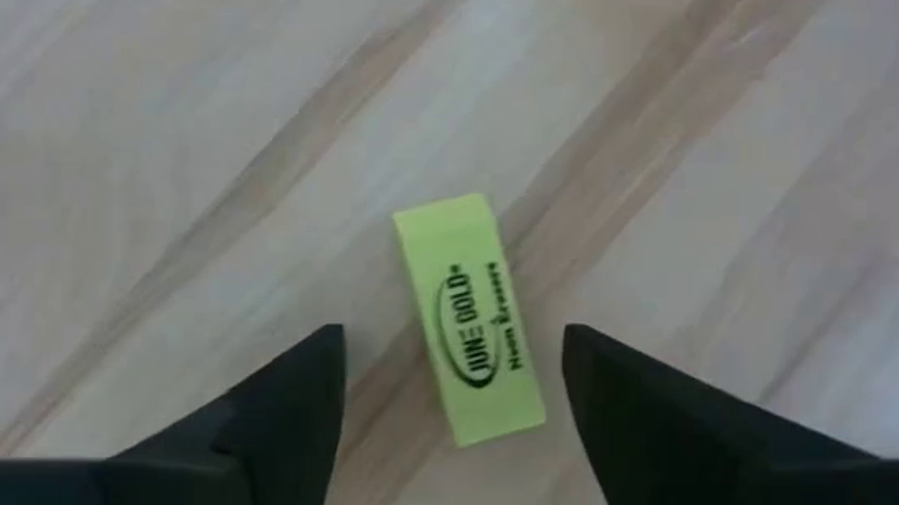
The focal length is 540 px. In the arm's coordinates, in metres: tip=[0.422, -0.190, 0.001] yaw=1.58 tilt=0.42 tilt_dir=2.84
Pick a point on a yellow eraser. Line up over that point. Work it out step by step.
Yellow eraser: pixel (449, 236)
Spot straight below the gripper: (457, 350)
Error right in the picture: about -0.002 m
Error up in the picture: about 0.024 m
Picture right, in the arm's axes = (cos(yaw), sin(yaw)) = (cos(1.58), sin(1.58)) = (-0.009, 1.000)
Picture up, in the arm's axes = (-sin(yaw), cos(yaw)) = (-1.000, -0.009)
Move = error right * picture right + error up * picture up = -0.002 * (-0.009, 1.000) + 0.024 * (-1.000, -0.009) = (-0.024, -0.002) m
Goal = tip + move = (0.422, -0.190) + (-0.024, -0.002) = (0.398, -0.192) m
Length of the move = sqrt((-0.024)^2 + (-0.002)^2) = 0.024 m
Lined up before moving (within 0.02 m)? 0.024 >= 0.02, so no
